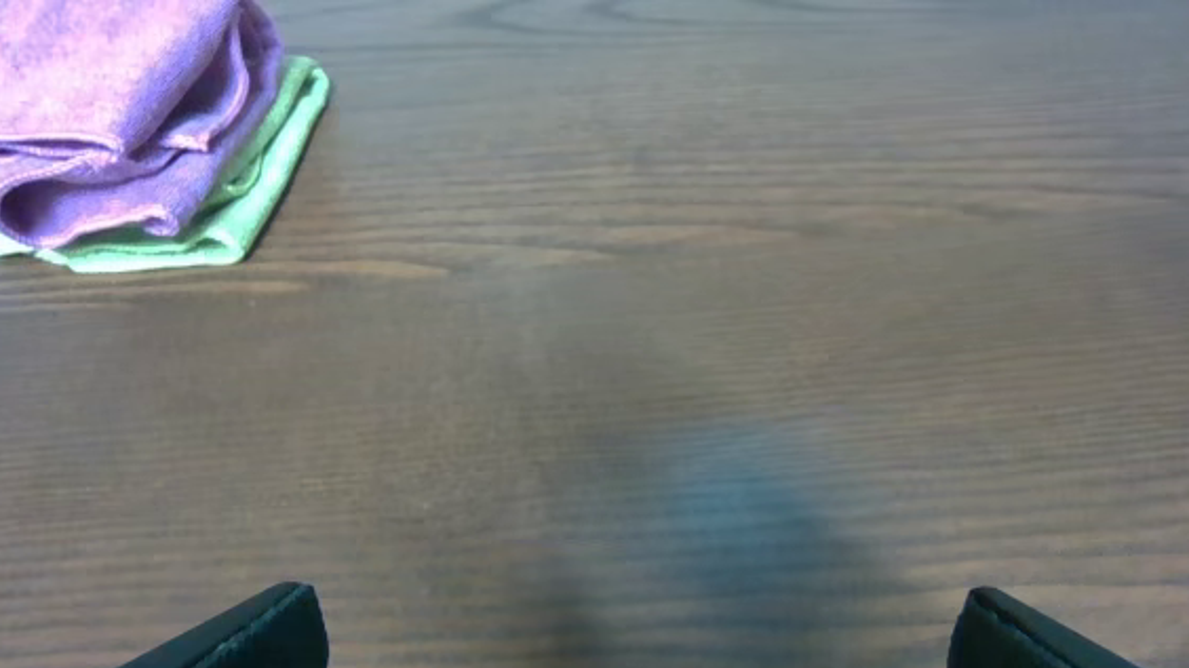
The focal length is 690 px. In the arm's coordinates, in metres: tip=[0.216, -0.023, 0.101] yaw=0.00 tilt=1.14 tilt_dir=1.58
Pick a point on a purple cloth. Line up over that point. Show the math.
Purple cloth: pixel (117, 104)
Where the gripper would land: below the picture
Error right in the picture ~ -0.197 m
Error up in the picture ~ 0.211 m
Picture right, in the arm's axes = (cos(yaw), sin(yaw)) = (cos(0.00), sin(0.00)) = (1.000, 0.000)
Picture up, in the arm's axes = (-sin(yaw), cos(yaw)) = (0.000, 1.000)
Move = error right * picture right + error up * picture up = -0.197 * (1.000, 0.000) + 0.211 * (0.000, 1.000) = (-0.197, 0.211) m
Goal = tip + move = (0.216, -0.023) + (-0.197, 0.211) = (0.019, 0.188) m
Distance to move = sqrt((-0.197)**2 + 0.211**2) = 0.289 m
Already lined up (within 0.02 m)? 0.289 >= 0.02, so no
